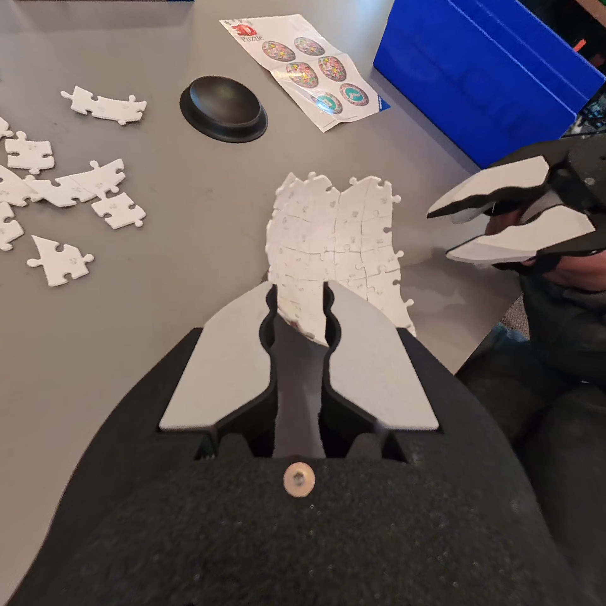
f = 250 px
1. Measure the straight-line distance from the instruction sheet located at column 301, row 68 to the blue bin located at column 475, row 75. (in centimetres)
22.5
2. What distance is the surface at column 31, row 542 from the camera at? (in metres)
0.132
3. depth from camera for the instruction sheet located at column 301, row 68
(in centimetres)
34.0
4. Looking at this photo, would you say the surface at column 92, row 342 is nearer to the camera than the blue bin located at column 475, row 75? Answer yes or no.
yes
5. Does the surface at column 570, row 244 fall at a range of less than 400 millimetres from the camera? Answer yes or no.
yes
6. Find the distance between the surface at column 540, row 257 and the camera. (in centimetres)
18.6
